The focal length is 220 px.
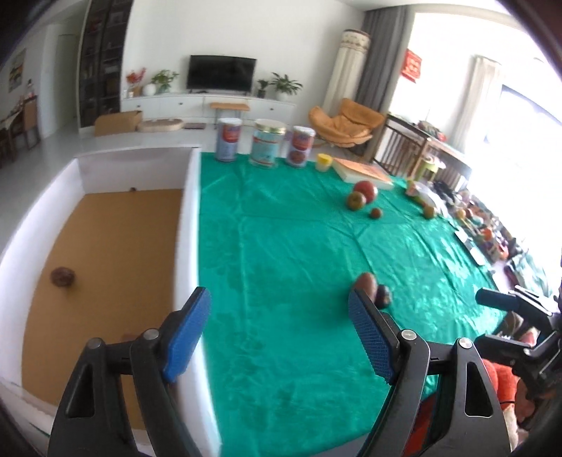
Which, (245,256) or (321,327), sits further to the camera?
(245,256)

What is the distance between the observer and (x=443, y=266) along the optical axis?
42.2cm

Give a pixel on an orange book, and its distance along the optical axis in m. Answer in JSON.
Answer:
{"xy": [364, 172], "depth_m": 0.646}

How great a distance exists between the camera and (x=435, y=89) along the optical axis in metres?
1.874

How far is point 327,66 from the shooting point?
227.5 centimetres

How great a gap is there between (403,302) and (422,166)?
6.719 feet

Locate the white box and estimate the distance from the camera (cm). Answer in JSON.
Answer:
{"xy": [191, 225], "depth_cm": 22.8}

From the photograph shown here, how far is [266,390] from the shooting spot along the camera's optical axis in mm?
191

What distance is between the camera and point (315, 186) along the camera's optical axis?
559mm

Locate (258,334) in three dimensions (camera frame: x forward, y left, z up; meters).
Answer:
(0.244, 0.024, -0.124)

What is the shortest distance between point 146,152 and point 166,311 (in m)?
0.304

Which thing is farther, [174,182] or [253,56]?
[253,56]

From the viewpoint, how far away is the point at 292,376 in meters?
0.210

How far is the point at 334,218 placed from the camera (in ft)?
1.526

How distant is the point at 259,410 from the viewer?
172mm

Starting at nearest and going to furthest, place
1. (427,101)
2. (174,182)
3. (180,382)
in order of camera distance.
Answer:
(180,382), (174,182), (427,101)

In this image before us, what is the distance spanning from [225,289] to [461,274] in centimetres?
56.7

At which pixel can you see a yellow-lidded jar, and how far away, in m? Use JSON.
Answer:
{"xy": [324, 162], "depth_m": 0.625}

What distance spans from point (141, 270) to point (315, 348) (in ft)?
0.855

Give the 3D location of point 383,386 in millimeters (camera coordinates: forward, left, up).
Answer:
(206, -138, -202)
